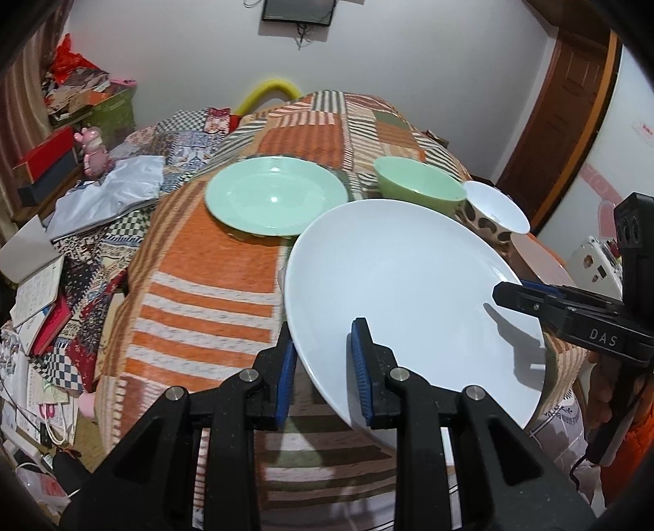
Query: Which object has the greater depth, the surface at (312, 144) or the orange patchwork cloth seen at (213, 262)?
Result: surface at (312, 144)
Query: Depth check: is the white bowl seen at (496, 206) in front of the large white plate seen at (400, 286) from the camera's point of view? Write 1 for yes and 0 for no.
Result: 0
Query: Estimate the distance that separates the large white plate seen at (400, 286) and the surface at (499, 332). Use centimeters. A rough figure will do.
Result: 9
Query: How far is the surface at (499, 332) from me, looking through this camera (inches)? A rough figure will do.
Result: 6
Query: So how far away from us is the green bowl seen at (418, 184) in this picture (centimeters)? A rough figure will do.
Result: 38
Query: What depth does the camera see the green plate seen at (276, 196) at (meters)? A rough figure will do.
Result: 0.32
